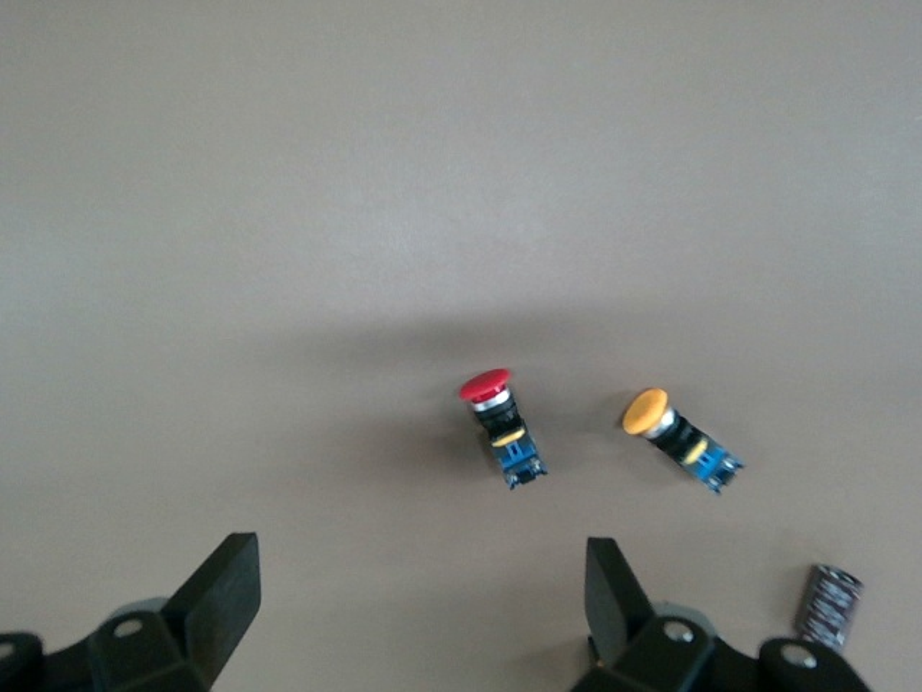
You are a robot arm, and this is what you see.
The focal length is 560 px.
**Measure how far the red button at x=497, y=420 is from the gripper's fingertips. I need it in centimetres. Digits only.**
22.5

